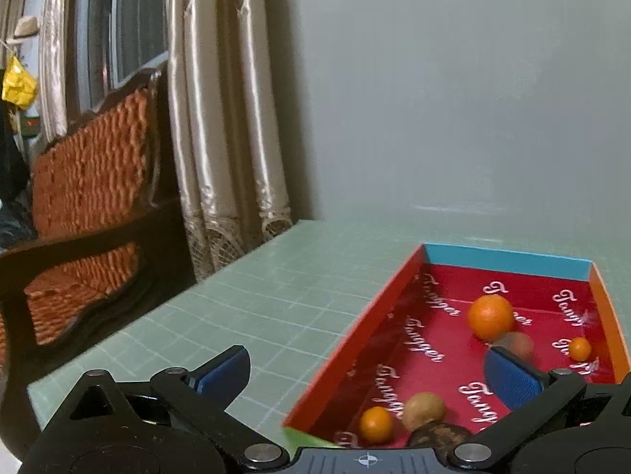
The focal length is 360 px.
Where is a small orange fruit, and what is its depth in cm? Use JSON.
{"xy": [489, 315], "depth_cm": 26.9}
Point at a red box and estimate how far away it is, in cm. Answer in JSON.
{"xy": [412, 341], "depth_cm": 29.1}
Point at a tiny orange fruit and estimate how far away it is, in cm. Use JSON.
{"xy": [579, 350], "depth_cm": 23.6}
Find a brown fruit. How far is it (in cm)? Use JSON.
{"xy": [422, 408], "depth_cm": 19.2}
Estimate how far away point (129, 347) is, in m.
0.296
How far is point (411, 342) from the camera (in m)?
0.292
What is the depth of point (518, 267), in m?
0.310
